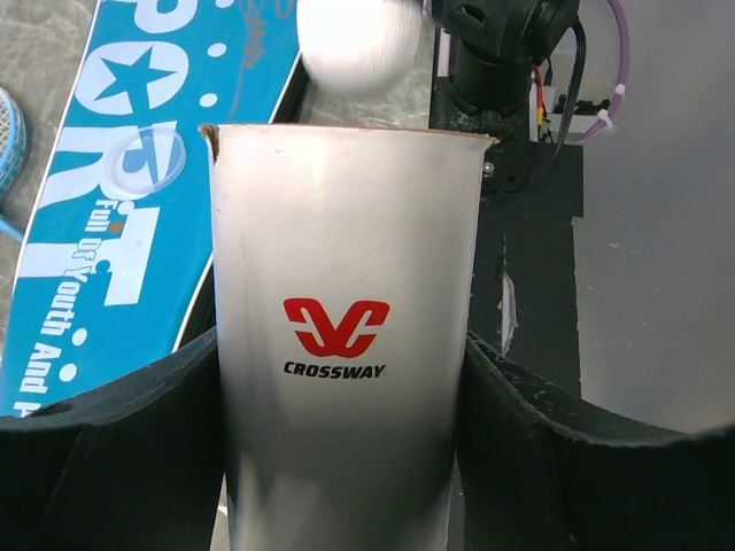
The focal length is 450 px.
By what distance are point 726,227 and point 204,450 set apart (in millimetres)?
399

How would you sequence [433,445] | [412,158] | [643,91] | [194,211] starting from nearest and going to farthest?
[412,158]
[433,445]
[194,211]
[643,91]

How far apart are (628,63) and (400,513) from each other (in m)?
0.443

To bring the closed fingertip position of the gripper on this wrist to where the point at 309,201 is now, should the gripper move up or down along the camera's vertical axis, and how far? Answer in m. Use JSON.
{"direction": "up", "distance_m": 0.032}

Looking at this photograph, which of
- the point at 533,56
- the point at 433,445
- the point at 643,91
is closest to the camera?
the point at 433,445

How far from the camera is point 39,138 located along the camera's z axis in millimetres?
427

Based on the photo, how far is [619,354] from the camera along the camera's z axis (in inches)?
12.43

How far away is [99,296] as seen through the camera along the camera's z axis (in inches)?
12.29

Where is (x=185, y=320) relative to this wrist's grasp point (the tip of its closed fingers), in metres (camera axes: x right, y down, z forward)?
(-0.112, 0.010, 0.144)

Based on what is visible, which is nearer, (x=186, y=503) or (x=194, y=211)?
(x=186, y=503)

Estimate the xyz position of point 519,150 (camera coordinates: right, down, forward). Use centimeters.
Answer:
(12.6, -10.4, 36.6)

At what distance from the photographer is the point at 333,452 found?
0.305 ft

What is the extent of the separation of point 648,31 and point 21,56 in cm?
62.0

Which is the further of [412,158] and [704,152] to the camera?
[704,152]

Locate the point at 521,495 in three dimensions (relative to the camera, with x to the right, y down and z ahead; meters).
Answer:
(0.026, 0.037, 0.075)

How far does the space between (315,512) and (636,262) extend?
329mm

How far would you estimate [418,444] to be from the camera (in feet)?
0.325

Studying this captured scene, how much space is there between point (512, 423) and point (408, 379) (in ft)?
0.073

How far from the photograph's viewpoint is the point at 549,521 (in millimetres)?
66

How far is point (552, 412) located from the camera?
79 mm

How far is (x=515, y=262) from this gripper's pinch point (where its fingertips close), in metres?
0.229

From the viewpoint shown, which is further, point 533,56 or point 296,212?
point 533,56

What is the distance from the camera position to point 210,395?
109mm

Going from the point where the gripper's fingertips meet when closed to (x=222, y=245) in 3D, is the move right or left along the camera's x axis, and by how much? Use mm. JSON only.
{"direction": "left", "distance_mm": 25}

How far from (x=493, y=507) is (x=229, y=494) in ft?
0.216

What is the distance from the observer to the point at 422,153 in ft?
0.270

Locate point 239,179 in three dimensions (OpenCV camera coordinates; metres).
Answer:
(-0.025, -0.019, 0.088)
